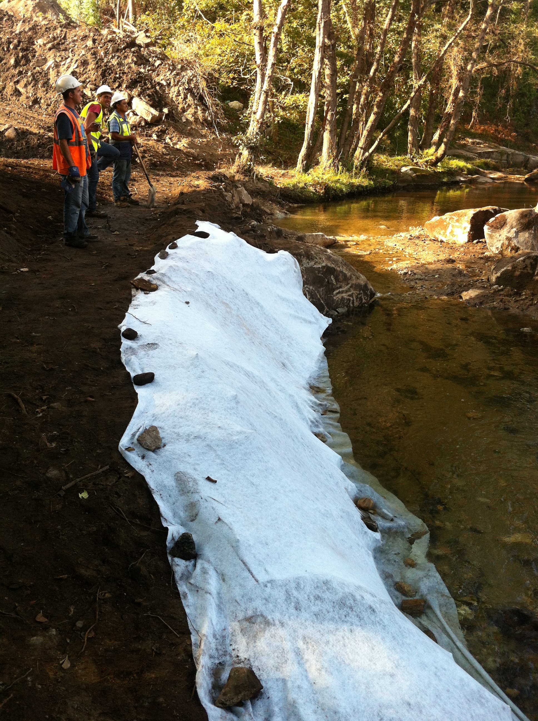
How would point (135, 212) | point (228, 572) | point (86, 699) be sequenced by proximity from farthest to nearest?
point (135, 212) > point (228, 572) > point (86, 699)

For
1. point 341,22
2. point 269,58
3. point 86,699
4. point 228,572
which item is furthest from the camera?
point 341,22

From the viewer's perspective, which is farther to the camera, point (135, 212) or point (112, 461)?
point (135, 212)

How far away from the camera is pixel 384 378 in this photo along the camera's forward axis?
17.2ft

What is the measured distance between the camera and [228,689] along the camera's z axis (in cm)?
180

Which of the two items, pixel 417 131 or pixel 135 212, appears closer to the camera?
pixel 135 212

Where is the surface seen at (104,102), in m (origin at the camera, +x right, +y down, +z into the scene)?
(-2.17, -3.39, 7.05)

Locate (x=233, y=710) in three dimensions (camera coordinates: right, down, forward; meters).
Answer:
(-0.12, 1.17, 1.80)

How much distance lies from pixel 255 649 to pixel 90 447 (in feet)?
4.42

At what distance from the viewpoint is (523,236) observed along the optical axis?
930 cm

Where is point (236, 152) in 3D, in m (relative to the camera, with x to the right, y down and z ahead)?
(-0.99, -6.38, 16.45)

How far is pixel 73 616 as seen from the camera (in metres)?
1.98

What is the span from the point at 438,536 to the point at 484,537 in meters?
0.27

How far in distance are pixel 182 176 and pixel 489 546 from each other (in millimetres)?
11406

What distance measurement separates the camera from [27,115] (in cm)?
1491

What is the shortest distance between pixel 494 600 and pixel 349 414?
201 cm

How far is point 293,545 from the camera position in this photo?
232 centimetres

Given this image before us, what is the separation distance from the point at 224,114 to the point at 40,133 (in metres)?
8.78

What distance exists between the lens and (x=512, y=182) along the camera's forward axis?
69.9 ft

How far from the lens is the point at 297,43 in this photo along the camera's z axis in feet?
64.1

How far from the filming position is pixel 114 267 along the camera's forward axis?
5.32 meters

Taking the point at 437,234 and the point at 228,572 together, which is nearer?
the point at 228,572

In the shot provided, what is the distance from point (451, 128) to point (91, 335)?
21063 mm
